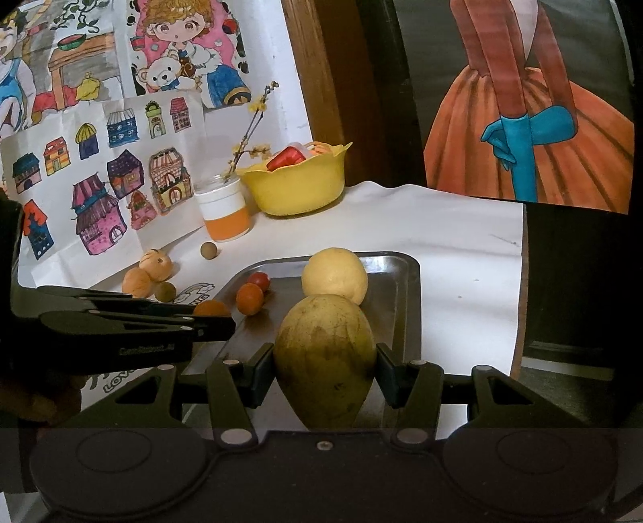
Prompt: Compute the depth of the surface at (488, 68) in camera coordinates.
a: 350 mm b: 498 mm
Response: b

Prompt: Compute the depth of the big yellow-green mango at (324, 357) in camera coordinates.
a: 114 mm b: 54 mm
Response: a

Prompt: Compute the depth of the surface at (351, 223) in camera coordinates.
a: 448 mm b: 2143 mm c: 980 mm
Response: a

